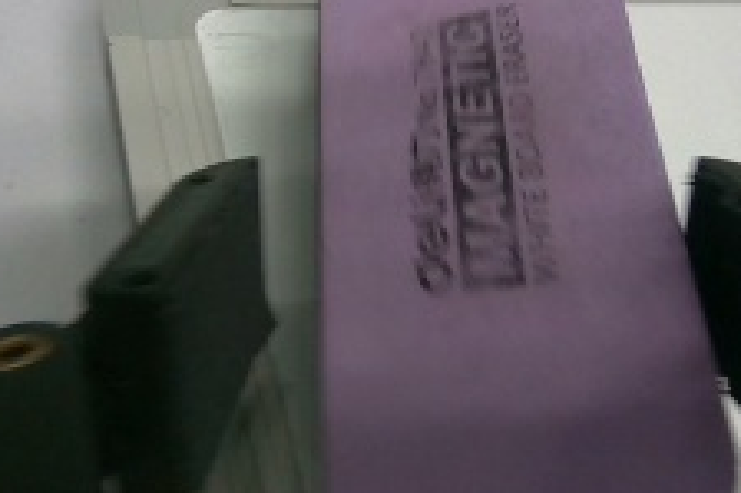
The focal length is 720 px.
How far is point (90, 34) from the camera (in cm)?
14.6
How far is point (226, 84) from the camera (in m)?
0.140
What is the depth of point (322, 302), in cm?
9.4
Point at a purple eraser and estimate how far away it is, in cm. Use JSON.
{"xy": [527, 428], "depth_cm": 8.1}
